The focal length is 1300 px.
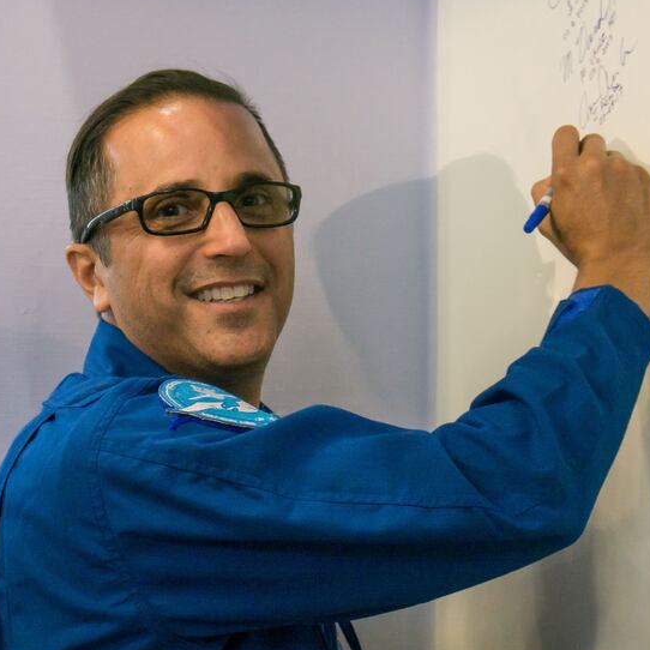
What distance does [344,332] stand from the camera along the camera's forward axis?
1713 millimetres

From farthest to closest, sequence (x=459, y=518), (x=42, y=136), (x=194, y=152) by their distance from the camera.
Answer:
(x=42, y=136) > (x=194, y=152) > (x=459, y=518)

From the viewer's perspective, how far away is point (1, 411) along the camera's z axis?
58.1 inches

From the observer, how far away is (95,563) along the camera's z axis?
43.0 inches

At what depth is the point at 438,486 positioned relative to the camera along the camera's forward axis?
1.04 meters

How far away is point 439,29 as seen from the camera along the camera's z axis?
5.71 ft

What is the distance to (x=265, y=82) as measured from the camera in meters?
1.68

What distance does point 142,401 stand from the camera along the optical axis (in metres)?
1.12

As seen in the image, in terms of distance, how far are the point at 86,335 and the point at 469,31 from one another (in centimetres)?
61

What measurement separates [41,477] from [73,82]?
0.61 metres

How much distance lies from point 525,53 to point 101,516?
774mm

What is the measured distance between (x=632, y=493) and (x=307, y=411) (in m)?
0.43

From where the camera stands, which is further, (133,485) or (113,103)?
(113,103)

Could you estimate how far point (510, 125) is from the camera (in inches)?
61.4

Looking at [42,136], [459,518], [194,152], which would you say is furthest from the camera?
[42,136]

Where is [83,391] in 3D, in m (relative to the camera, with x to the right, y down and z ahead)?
(-0.22, 0.06, 1.19)

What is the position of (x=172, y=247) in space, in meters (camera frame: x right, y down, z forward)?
(-0.15, -0.08, 1.27)

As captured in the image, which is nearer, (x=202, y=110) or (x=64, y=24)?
(x=202, y=110)

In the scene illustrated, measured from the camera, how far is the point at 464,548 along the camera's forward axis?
1.05 meters

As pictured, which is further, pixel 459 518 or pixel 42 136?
pixel 42 136

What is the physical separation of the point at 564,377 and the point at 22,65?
2.52 ft

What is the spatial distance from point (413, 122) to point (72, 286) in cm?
52

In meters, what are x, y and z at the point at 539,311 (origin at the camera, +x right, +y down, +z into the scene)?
(0.24, -0.01, 1.49)
